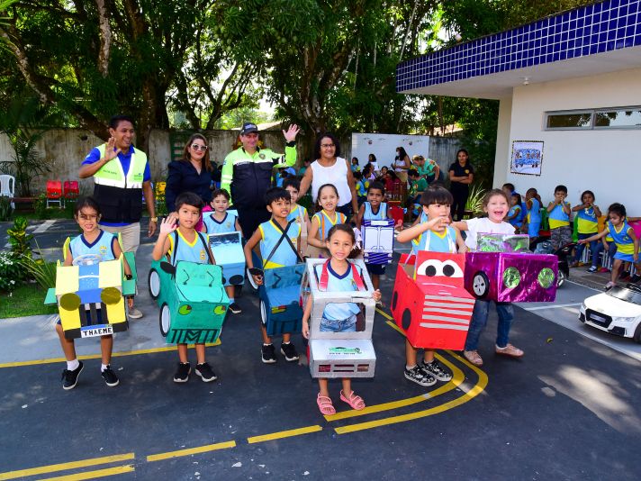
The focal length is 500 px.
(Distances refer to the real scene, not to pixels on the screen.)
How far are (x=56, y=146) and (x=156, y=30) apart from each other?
178 inches

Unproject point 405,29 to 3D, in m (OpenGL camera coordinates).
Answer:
(2.74, 6.80, -16.30)

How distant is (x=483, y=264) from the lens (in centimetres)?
435

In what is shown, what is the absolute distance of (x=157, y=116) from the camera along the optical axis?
16202 mm

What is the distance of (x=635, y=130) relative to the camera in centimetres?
821

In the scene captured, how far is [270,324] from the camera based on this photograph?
4.28 meters

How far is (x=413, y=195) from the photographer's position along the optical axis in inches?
498

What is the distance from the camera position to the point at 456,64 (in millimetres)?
9896

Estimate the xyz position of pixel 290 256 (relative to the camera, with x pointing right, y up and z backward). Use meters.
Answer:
(-0.28, -0.15, -4.64)

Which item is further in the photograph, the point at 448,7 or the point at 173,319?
the point at 448,7

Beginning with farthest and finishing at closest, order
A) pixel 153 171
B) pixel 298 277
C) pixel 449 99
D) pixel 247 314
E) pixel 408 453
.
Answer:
1. pixel 449 99
2. pixel 153 171
3. pixel 247 314
4. pixel 298 277
5. pixel 408 453

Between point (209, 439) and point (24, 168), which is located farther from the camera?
point (24, 168)

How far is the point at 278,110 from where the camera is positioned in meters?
16.7

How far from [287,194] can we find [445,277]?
62.6 inches

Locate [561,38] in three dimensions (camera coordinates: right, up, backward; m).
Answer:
(3.59, 3.01, -7.59)

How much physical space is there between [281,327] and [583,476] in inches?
94.8

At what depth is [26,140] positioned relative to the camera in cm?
1384

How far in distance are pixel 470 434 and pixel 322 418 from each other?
3.59 feet

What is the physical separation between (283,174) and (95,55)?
6672 mm

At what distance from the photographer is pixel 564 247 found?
796 cm

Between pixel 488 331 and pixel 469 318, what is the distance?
83.8 inches

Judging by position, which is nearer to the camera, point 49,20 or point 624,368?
point 624,368

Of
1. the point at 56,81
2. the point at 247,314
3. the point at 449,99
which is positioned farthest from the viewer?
the point at 449,99
